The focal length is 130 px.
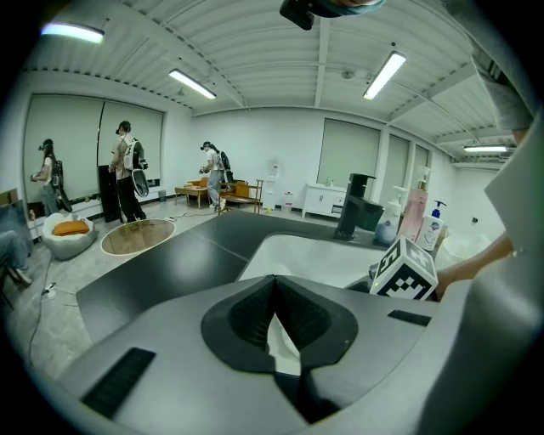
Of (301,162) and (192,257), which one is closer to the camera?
(192,257)

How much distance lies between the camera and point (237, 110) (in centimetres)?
304.2

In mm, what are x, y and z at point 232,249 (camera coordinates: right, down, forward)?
(-84, 74, 252)

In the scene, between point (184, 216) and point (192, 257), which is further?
point (184, 216)

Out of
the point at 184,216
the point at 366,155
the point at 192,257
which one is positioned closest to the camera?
the point at 192,257

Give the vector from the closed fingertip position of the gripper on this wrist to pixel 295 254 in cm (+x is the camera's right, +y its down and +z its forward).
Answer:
(5.0, 5.7, 22.2)

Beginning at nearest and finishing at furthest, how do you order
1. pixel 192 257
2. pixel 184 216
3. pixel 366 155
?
1. pixel 192 257
2. pixel 184 216
3. pixel 366 155

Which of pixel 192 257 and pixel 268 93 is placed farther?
pixel 268 93

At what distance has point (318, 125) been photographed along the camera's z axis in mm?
2813

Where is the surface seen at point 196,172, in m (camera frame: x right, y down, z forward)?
(-2.534, -1.342, 3.774)

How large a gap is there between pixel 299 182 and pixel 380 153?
7.778 feet

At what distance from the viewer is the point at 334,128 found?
280.1 centimetres

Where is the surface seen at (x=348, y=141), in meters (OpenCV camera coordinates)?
(1.942, -1.883, 2.824)

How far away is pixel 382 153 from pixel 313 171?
197.1 cm

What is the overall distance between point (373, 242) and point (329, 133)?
3523 millimetres

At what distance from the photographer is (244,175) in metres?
3.51

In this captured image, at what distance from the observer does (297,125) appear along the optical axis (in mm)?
2911

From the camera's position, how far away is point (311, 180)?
3.22 metres

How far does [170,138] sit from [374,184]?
5898 millimetres

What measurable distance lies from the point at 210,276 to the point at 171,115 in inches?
185.32

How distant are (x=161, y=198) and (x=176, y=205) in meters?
0.77

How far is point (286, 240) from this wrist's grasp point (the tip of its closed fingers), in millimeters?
229

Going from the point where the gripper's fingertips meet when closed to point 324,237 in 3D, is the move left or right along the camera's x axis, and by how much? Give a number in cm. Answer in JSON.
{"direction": "right", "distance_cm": 13.0}

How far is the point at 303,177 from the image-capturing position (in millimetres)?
3242

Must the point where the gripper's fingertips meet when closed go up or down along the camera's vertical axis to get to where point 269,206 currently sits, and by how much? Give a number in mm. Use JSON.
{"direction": "up", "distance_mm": 250}

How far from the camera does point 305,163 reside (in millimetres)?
3140

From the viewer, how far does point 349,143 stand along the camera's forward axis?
2.82 m
